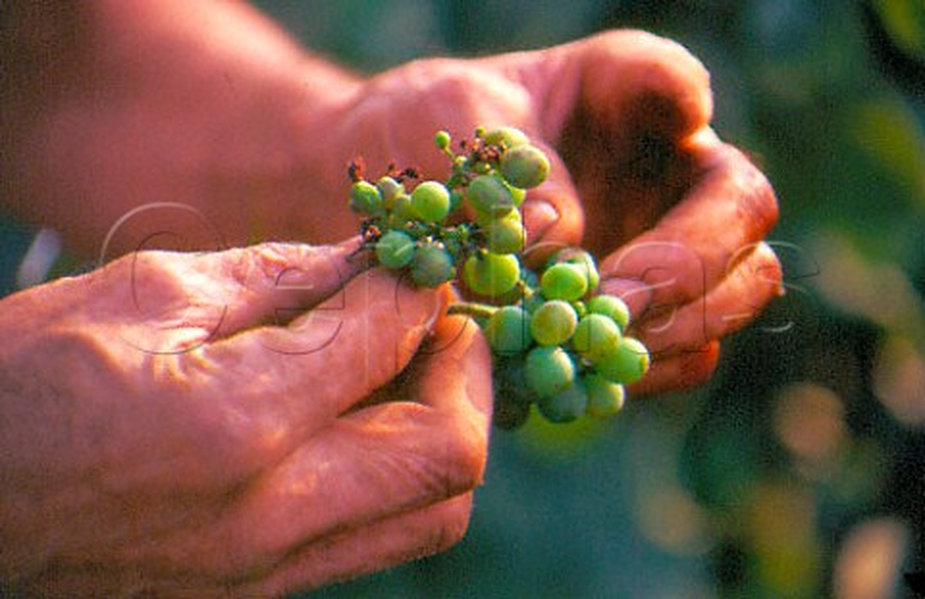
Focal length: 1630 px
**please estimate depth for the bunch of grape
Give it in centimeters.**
45.9 cm.

